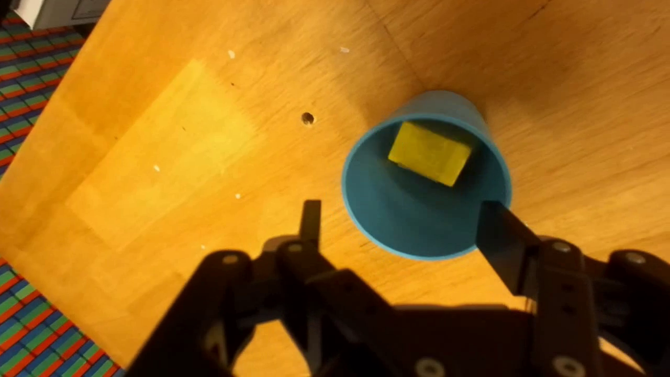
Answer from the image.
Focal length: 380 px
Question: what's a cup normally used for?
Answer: A cup is normally used for holding drinks.

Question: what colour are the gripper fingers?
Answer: The gripper fingers are black.

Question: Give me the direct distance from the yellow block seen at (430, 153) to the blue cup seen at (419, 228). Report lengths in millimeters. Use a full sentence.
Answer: Taking depth into account, the yellow block seen at (430, 153) and the blue cup seen at (419, 228) are 39 millimeters apart.

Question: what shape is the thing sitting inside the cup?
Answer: a rectangular block

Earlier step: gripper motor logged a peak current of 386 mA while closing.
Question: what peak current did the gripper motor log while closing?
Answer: 386 mA

